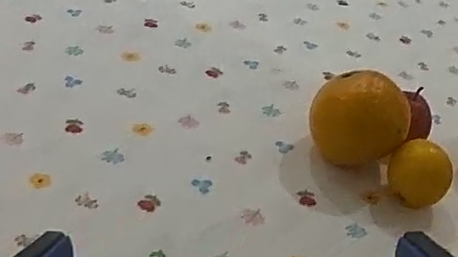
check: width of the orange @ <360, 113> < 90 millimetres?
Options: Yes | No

Yes

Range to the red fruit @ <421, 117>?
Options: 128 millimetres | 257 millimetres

257 millimetres

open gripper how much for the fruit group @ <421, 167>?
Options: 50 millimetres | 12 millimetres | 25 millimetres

25 millimetres

